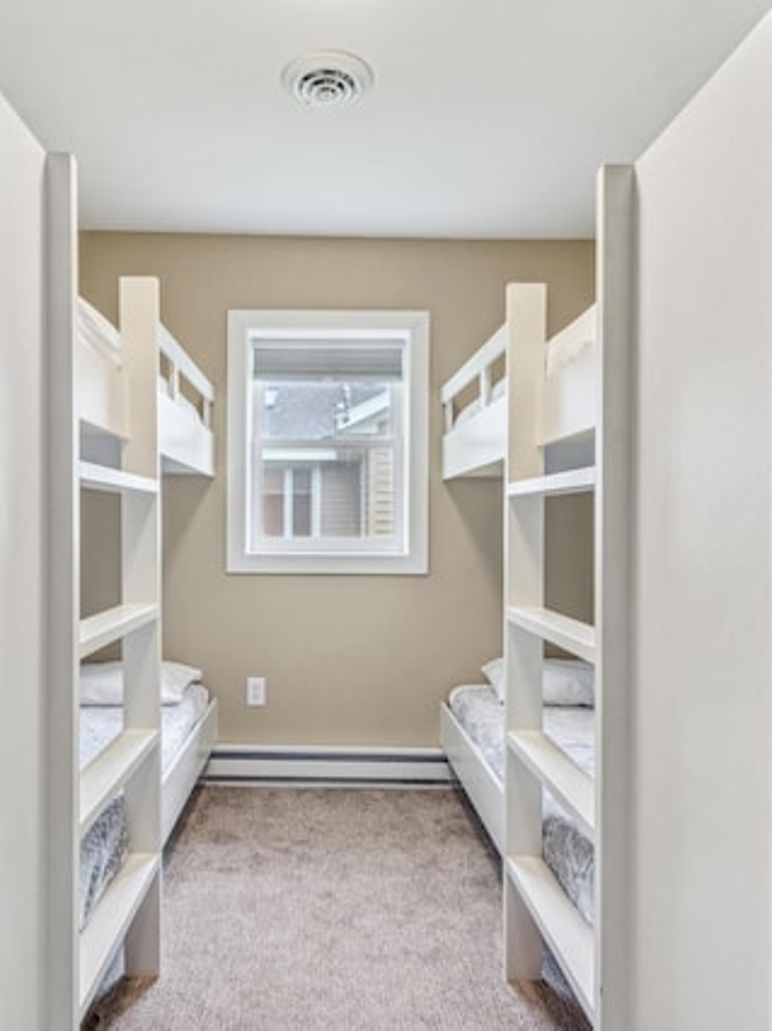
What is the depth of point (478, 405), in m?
2.758
